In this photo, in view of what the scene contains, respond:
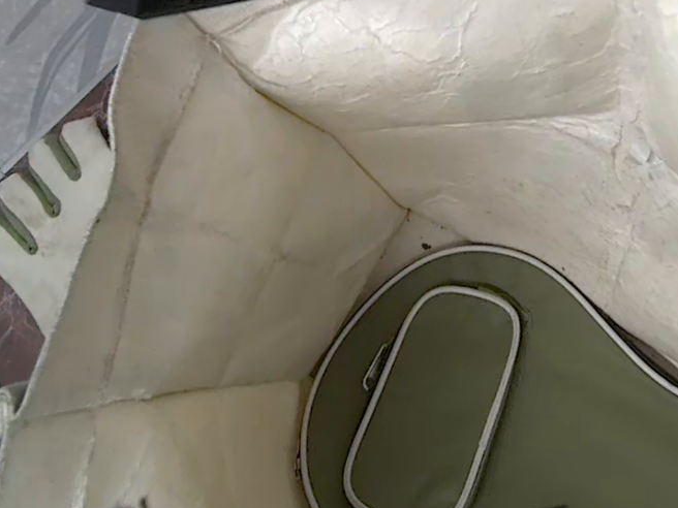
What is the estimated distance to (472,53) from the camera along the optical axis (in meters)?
0.268

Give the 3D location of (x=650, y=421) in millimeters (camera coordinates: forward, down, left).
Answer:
(390, 91, -180)

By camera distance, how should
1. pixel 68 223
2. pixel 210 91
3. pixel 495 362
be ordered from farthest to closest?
pixel 68 223
pixel 495 362
pixel 210 91

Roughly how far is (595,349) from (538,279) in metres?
0.056

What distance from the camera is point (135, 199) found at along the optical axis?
10.62 inches

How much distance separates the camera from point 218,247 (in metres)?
0.320

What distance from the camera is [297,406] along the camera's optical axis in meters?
0.451

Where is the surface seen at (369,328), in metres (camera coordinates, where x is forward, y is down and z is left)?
(0.480, 0.044, -0.024)

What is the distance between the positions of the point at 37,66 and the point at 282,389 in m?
0.538

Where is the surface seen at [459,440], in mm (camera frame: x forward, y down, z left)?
(426, 101, -74)

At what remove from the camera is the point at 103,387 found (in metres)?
0.284

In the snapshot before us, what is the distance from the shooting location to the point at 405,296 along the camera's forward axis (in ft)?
1.582

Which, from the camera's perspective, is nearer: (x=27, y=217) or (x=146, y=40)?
(x=146, y=40)

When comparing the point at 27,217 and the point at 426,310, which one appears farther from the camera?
the point at 27,217

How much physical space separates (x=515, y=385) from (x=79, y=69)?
62.7cm

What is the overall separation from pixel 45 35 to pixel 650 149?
696 millimetres

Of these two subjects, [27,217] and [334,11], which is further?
[27,217]

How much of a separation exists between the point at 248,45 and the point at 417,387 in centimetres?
24.5

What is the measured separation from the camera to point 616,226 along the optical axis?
0.358 meters

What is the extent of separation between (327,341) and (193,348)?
145mm

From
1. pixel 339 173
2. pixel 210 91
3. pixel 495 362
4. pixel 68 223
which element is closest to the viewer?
pixel 210 91

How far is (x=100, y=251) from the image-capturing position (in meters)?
0.260

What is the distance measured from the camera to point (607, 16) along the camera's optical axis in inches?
9.11
